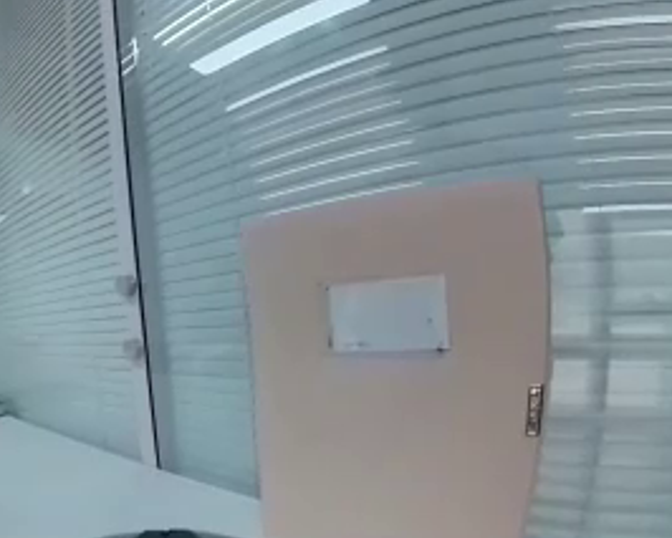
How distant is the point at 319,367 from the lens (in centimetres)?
32.5

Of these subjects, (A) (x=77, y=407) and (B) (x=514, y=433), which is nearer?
(B) (x=514, y=433)

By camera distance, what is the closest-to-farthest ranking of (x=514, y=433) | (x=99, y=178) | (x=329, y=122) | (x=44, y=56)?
1. (x=514, y=433)
2. (x=329, y=122)
3. (x=99, y=178)
4. (x=44, y=56)

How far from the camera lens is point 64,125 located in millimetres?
588

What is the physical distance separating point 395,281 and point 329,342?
0.234ft

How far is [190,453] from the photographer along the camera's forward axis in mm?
475

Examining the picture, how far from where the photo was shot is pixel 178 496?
0.414 metres

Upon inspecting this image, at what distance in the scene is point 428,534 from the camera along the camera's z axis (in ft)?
0.960

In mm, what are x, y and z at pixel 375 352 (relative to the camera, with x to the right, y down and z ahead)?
(32, 64, 311)

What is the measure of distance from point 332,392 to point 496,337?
13.3 centimetres

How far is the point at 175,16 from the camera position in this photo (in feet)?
1.647

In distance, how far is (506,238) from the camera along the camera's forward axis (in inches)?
11.39

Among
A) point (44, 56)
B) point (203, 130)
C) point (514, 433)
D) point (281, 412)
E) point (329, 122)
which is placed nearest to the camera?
point (514, 433)

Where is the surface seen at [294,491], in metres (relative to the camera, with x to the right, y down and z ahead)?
(-0.026, 0.208, 0.332)

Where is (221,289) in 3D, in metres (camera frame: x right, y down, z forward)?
(-0.141, 0.024, 0.469)

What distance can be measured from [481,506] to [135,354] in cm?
46.2

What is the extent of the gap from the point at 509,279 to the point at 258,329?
206 mm

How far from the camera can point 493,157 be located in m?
0.376

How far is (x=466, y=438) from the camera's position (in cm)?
28.9

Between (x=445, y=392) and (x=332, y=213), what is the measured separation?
16.3 cm

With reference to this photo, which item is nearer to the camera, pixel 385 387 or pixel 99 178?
pixel 385 387

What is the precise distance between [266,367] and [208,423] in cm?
19.9

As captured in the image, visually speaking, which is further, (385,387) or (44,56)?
(44,56)
